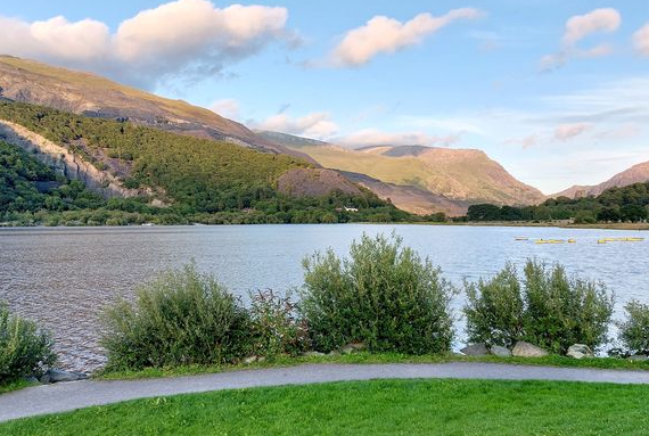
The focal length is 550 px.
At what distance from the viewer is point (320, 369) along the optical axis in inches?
547

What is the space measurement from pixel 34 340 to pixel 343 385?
28.2 feet

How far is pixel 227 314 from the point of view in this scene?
15.9 metres

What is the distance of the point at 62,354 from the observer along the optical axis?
803 inches

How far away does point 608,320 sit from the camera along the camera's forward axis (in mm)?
17042

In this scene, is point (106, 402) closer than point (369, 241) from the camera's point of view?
Yes

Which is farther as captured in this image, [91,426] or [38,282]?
[38,282]

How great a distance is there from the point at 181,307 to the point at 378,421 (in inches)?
318

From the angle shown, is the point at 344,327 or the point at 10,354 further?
the point at 344,327

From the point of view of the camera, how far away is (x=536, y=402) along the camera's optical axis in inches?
416

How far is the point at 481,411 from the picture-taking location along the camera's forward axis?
10012mm

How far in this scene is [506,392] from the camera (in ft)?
37.3

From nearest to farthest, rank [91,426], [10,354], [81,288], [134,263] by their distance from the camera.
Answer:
[91,426] < [10,354] < [81,288] < [134,263]

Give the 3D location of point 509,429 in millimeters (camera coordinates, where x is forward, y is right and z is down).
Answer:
(8412, 2849, 3268)

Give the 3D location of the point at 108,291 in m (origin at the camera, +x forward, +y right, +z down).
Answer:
(37.88, -15.04, 5.18)

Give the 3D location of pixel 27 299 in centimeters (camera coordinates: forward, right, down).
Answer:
(3459, -1891, 525)

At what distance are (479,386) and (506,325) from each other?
18.6 feet

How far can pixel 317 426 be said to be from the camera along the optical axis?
30.8 feet

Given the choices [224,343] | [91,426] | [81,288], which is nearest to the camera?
[91,426]

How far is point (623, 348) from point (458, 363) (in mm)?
6462

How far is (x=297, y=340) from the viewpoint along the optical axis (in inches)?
630

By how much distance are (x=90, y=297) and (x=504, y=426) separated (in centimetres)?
3235

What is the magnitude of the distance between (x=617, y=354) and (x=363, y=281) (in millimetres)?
7907
